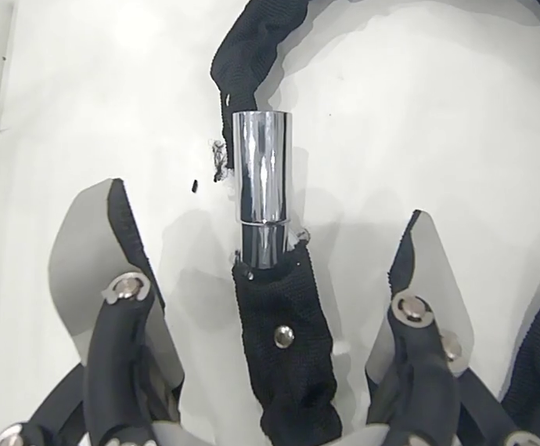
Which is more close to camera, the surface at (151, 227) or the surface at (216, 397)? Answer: the surface at (216, 397)
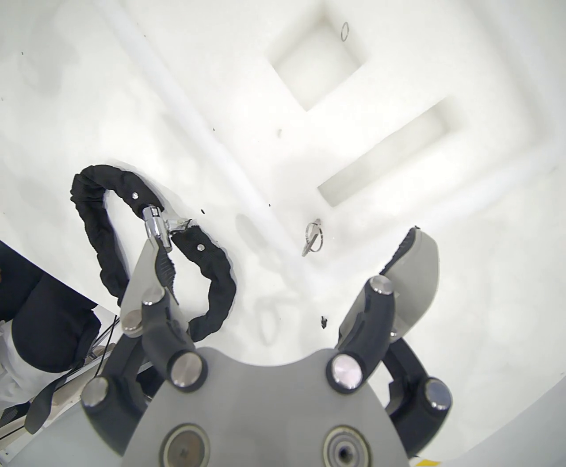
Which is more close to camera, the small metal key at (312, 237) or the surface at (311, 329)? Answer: the small metal key at (312, 237)
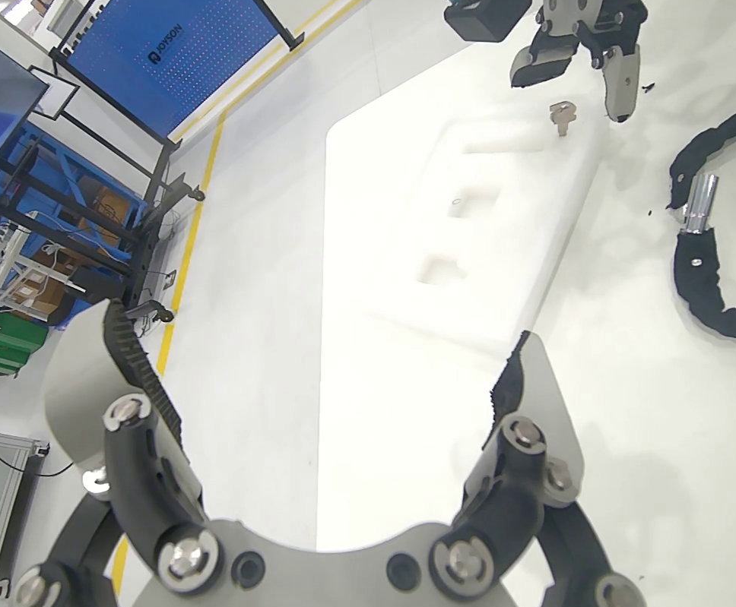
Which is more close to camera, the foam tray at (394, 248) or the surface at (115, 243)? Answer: the foam tray at (394, 248)
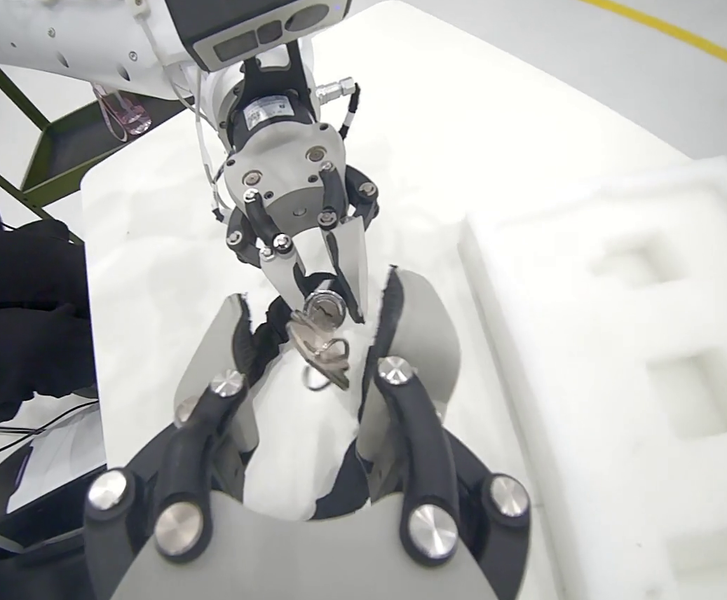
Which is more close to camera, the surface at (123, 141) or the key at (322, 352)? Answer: the key at (322, 352)
